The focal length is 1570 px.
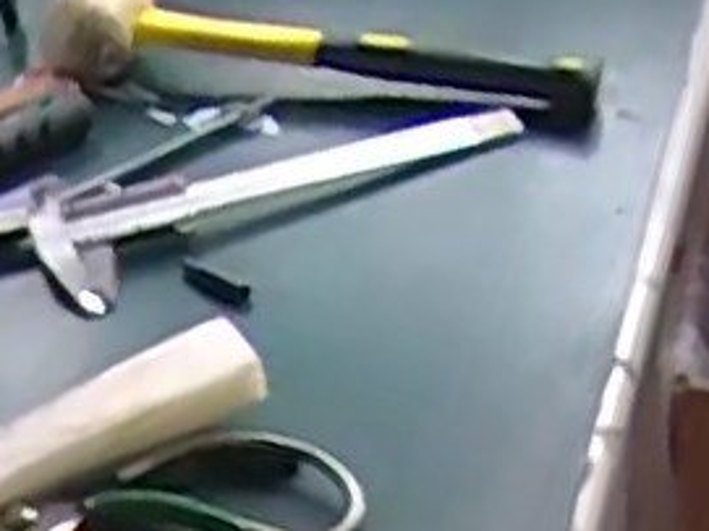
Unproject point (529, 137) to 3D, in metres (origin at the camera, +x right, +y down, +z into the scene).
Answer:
(0.084, -0.062, 0.766)

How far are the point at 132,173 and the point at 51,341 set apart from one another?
11.4cm

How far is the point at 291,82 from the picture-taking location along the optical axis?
32.29 inches

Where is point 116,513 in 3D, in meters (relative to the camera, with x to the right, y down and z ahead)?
(-0.084, 0.087, 0.550)

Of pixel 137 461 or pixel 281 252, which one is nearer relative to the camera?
pixel 137 461

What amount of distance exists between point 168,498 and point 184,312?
0.134m

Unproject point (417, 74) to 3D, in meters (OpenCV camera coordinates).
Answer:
(0.031, -0.095, 0.790)

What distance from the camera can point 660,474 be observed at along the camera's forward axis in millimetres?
1146

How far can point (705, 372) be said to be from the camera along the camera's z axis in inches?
43.72

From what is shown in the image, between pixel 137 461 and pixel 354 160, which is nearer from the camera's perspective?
pixel 137 461

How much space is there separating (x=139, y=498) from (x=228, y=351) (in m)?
0.067

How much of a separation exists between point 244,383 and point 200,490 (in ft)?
0.139

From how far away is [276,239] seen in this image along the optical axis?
71.1 cm

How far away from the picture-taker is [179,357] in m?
0.585

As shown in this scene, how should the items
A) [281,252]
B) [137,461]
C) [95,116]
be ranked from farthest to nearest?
[95,116] → [281,252] → [137,461]

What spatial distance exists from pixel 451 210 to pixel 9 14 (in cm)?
29.7

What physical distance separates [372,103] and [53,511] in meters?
0.334

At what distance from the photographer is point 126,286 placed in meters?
0.670

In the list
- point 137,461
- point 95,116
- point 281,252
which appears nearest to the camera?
point 137,461

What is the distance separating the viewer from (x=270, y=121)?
0.787 meters

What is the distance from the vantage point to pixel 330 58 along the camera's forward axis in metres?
0.801

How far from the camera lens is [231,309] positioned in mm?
672
